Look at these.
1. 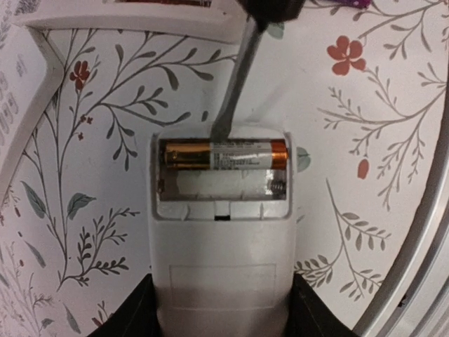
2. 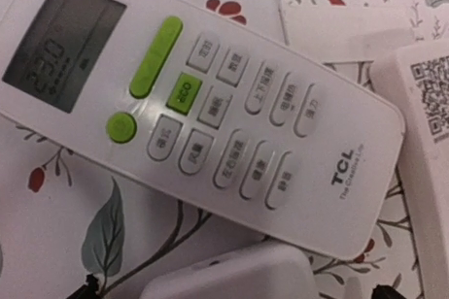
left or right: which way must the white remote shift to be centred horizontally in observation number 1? right
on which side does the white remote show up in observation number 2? left
